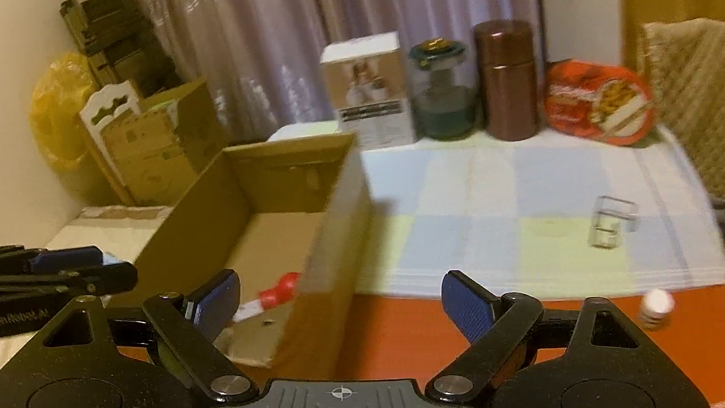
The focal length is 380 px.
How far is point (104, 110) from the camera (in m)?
1.330
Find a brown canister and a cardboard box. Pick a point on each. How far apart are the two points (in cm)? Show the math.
Brown canister: pixel (504, 43), depth ≈ 53.4 cm
Cardboard box: pixel (363, 70), depth ≈ 61.5 cm
Offset in the image plane ≈ 22.5 cm
Depth offset = 61.5 - 53.4 = 8.1 cm
Total distance = √(offset in the image plane² + depth offset²) = √(22.5² + 8.1²) = 23.9 cm
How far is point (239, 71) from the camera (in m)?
1.774
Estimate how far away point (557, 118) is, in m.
0.583
